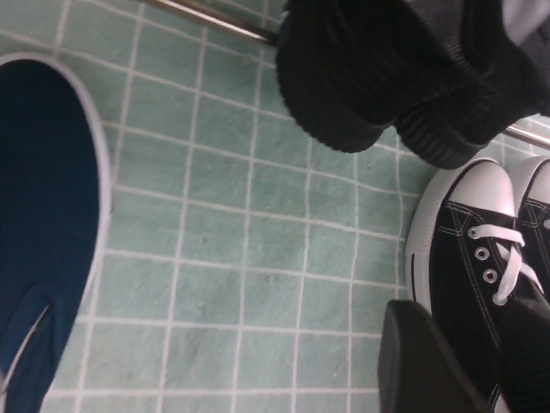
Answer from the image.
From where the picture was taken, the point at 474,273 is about 375 mm away.
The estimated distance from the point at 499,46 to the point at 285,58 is 113 mm.
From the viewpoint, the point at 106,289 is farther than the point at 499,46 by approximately 42 mm.
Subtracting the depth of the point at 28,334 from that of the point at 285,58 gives 60 mm.
